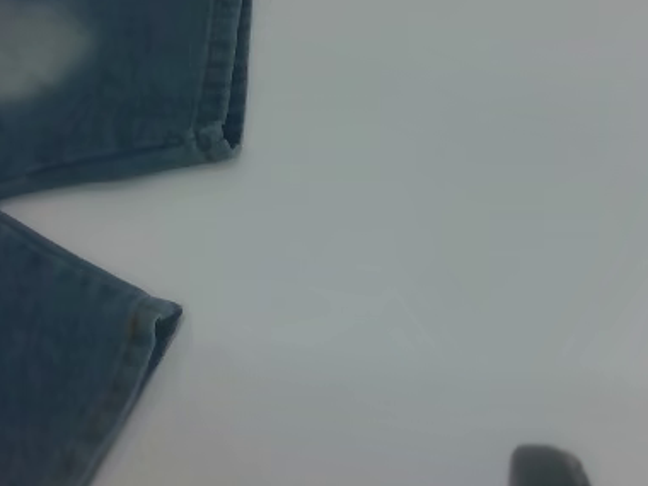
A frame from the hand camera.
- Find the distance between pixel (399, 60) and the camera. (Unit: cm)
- Roughly 66.3 cm
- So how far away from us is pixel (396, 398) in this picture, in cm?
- Roughly 50.5 cm
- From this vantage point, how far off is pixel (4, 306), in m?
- Roughly 0.540 m
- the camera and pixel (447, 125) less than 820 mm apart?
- Yes
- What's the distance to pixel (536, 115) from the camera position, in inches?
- Roughly 24.8 in
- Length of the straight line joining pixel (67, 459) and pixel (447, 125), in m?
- Roughly 0.293 m
